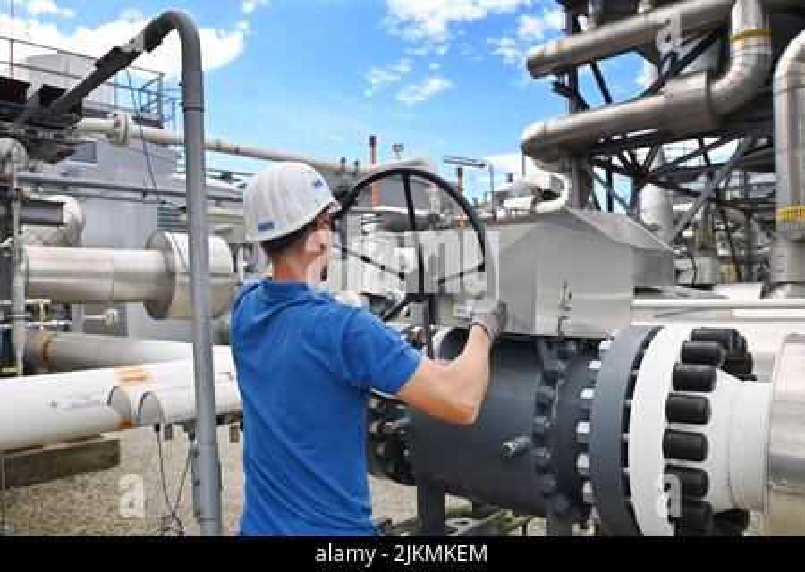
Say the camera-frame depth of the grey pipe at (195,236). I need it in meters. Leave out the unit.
2.76
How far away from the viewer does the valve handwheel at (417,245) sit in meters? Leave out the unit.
2.76
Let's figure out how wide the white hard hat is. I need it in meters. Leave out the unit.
0.22
